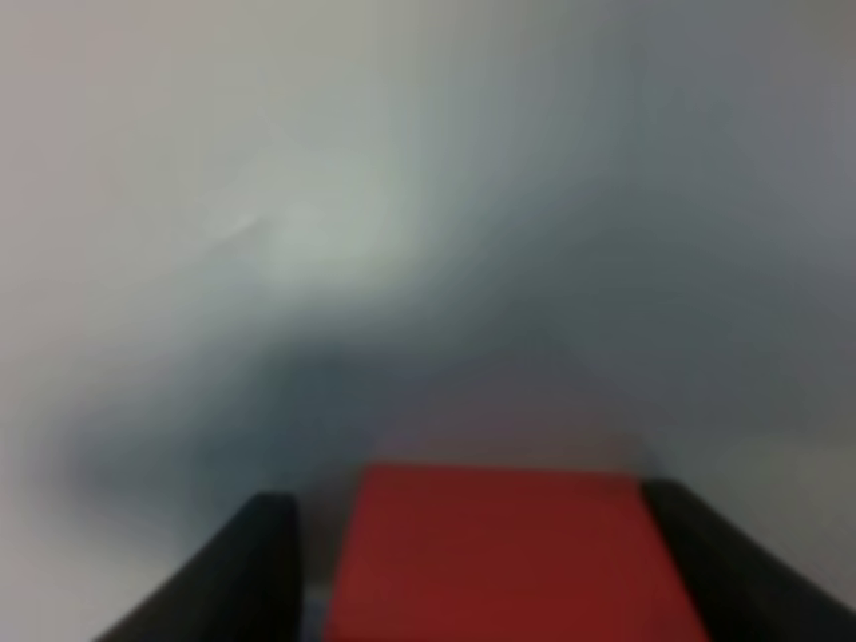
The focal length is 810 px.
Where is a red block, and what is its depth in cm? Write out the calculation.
Location: (459, 554)
Endpoints: (344, 553), (668, 553)
Span in the image = 668 - 344 = 324 px
Physical span ≈ 3.8 cm
Distance from the camera = focal length * physical span / span in the image = 810 * 3.8 / 324 = 9.5 cm
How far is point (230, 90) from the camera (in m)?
0.108
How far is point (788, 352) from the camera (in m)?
0.112
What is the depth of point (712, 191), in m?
0.107
